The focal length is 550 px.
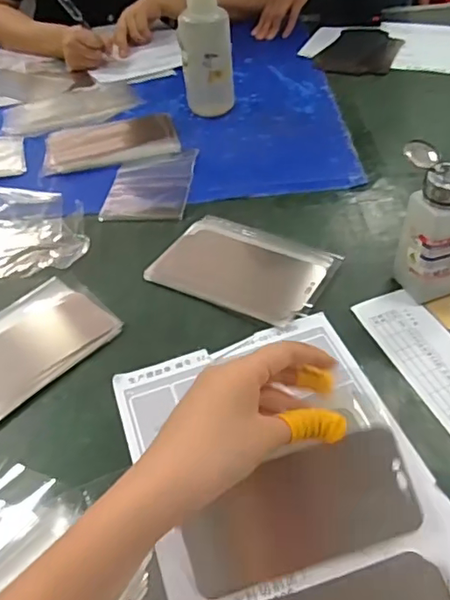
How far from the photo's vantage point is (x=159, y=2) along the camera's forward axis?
1.041 meters

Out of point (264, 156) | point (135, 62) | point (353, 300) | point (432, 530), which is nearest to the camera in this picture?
point (432, 530)

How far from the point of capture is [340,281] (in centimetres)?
55.8

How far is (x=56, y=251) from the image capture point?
62.2 cm

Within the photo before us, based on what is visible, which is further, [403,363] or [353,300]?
[353,300]

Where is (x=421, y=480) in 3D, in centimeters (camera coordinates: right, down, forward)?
(14.9, 13.7, 41.3)

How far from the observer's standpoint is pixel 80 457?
1.460 ft

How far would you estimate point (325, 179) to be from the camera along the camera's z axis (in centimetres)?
69.3

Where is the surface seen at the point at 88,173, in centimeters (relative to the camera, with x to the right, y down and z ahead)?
(-18.1, -16.8, 73.9)

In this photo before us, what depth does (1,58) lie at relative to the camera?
1.040 m

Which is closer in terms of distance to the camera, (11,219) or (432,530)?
(432,530)

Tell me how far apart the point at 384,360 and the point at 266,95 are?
1.729 ft

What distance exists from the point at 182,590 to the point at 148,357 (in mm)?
206

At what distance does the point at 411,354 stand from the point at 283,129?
0.422m

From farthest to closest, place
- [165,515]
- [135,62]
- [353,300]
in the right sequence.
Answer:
[135,62] → [353,300] → [165,515]

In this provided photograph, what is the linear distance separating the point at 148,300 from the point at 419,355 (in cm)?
26.6

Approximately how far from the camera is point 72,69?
0.993m

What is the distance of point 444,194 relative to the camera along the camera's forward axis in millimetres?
467

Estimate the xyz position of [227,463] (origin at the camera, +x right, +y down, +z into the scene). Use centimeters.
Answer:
(0.1, 8.9, 30.1)

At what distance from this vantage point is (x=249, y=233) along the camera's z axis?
2.053ft

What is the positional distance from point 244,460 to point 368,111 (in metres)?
0.649

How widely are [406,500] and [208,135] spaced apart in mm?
579

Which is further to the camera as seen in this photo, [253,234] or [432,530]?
[253,234]
